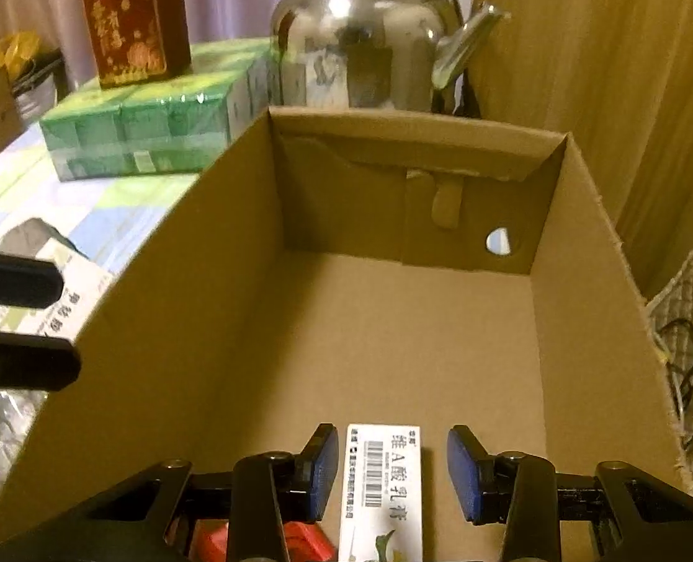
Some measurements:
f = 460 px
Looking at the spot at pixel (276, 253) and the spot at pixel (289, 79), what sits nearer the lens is the spot at pixel (276, 253).
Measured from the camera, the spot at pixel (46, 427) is 13 centimetres away.
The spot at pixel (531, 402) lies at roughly 27 centimetres from the camera.
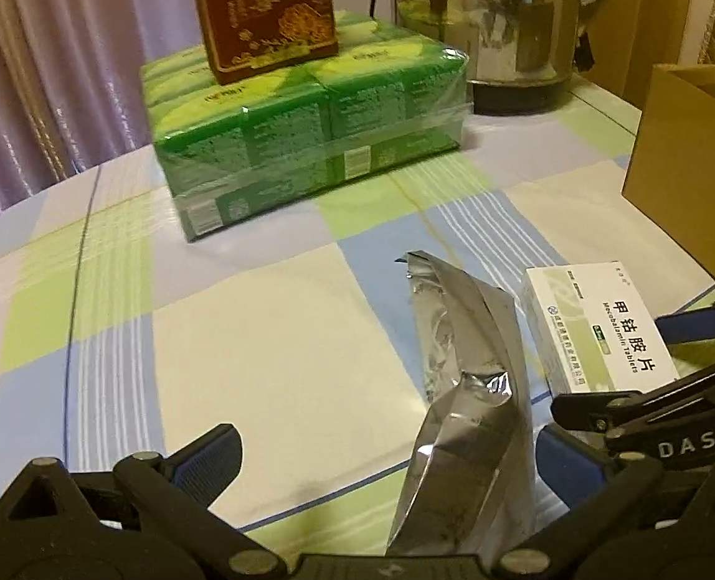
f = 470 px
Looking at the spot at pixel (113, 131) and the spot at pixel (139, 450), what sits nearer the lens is the spot at pixel (139, 450).
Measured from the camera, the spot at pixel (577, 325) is 24 centimetres away.
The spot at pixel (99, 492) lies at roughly 8 centimetres from the camera.
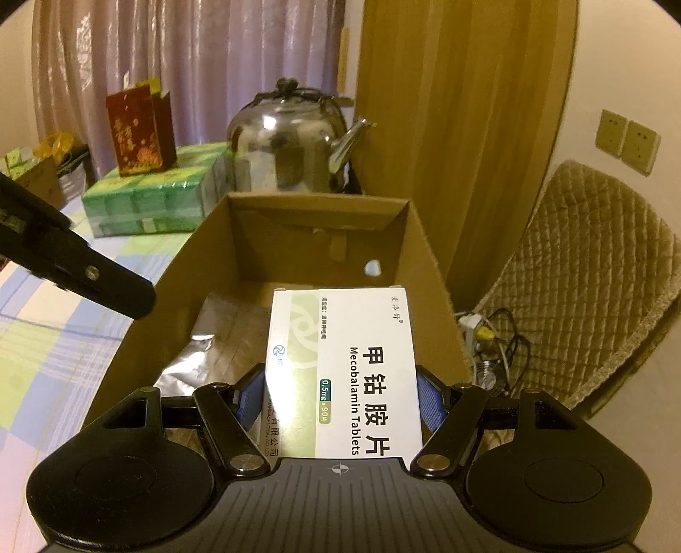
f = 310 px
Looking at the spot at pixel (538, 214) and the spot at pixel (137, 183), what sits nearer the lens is the spot at pixel (137, 183).
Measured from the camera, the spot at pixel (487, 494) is 4 centimetres away.
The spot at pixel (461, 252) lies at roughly 81 centimetres from the camera.
